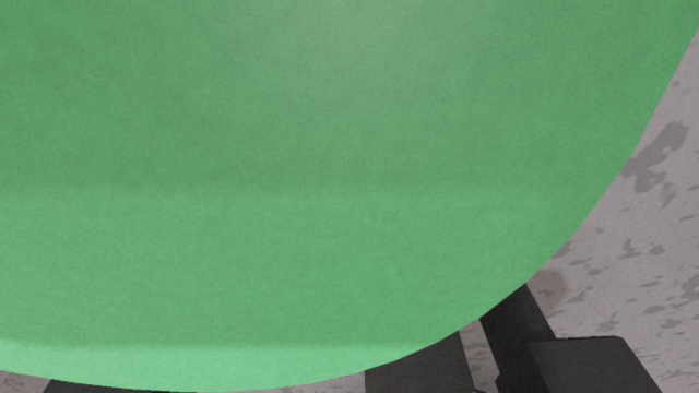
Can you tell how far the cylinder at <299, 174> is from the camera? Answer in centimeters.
1.3 cm, roughly.

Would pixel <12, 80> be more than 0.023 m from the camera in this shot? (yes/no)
No.

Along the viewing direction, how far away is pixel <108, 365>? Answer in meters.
0.026 m or so.

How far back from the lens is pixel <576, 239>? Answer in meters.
It's 0.106 m away.

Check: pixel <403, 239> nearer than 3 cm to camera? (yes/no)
Yes.

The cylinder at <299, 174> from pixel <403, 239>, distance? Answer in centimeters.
Somewhere around 0.6 cm.

